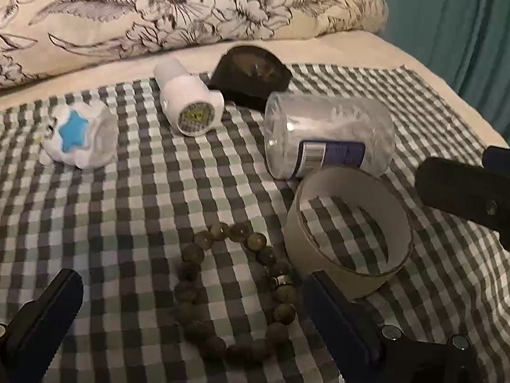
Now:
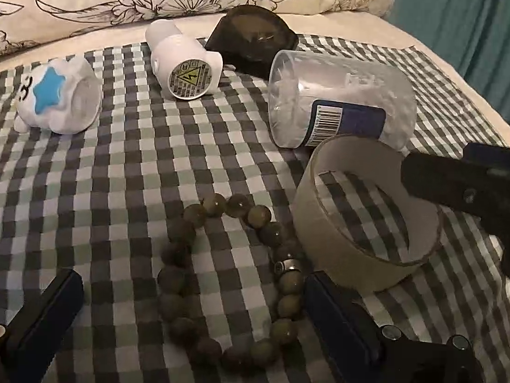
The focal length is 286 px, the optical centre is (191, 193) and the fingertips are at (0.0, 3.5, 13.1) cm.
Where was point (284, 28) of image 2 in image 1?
[279, 65]
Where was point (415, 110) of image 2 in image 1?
[398, 135]
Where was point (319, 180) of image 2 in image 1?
[307, 206]
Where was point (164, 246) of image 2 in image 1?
[179, 265]
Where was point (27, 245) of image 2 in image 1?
[62, 266]
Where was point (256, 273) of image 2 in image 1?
[254, 285]
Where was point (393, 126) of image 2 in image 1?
[376, 152]
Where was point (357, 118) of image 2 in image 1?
[339, 151]
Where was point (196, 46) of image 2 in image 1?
[200, 86]
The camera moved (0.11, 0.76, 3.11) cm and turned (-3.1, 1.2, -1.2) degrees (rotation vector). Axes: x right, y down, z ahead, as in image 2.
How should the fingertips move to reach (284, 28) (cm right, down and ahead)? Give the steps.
In image 1: (279, 65)
Lens distortion: too large to triangulate
Estimated depth: about 19.5 cm
Right of the camera: about 7.5 cm
Down from the camera: about -13.4 cm
From the fingertips = (right, down, depth) - fingertips = (7.5, -13.4, 19.5) - (0.0, 3.5, 13.1) = (7.5, -16.9, 6.4) cm
Would the fingertips close on that exact spot? no
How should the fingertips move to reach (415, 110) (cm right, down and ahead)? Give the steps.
In image 1: (398, 135)
Lens distortion: too large to triangulate
Estimated depth: about 13.0 cm
Right of the camera: about 13.8 cm
Down from the camera: about -5.1 cm
From the fingertips = (right, down, depth) - fingertips = (13.8, -5.1, 13.0) - (0.0, 3.5, 13.1) = (13.8, -8.6, -0.1) cm
Would the fingertips close on that exact spot? no
